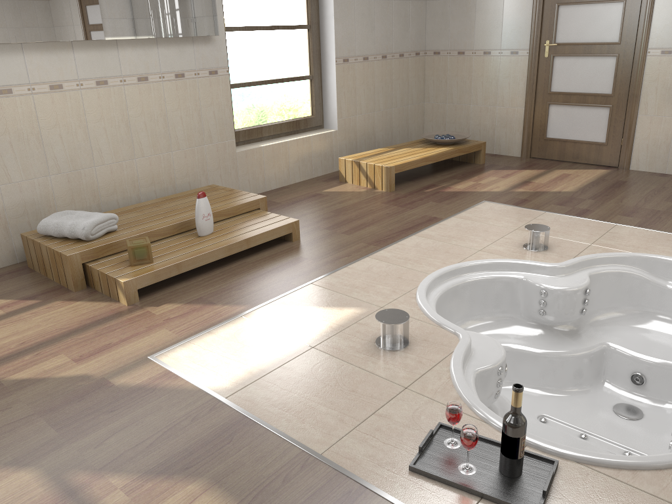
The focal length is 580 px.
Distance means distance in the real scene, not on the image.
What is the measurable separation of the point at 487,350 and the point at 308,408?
2.96ft

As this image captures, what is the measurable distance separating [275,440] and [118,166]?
8.97ft

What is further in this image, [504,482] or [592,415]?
[592,415]

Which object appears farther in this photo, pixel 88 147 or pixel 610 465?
pixel 88 147

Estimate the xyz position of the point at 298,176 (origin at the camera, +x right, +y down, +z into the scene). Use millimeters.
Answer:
(-344, -704, 5404)

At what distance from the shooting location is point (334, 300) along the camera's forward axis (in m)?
3.02

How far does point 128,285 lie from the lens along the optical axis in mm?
3015

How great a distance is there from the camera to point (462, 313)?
3388 mm

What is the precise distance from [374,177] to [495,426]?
130 inches

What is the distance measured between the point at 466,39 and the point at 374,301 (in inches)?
164

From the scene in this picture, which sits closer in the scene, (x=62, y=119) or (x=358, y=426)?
(x=358, y=426)

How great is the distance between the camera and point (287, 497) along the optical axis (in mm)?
1747

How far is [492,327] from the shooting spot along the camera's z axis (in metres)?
3.43

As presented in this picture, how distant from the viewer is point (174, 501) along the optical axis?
1750 mm

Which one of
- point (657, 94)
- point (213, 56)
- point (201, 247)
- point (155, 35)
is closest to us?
point (201, 247)

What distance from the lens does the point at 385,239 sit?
12.6 feet

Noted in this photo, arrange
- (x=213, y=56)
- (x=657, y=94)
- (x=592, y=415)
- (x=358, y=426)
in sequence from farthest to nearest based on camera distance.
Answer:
(x=657, y=94) → (x=213, y=56) → (x=592, y=415) → (x=358, y=426)

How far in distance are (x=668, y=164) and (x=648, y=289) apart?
236 centimetres

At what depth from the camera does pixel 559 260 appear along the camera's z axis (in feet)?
11.2

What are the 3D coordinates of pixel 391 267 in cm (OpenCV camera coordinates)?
(32, 9, 341)

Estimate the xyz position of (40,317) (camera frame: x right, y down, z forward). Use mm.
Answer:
(-1497, 331, 2947)

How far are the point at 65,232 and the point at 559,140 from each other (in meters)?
4.61

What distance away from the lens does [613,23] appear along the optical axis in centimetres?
520
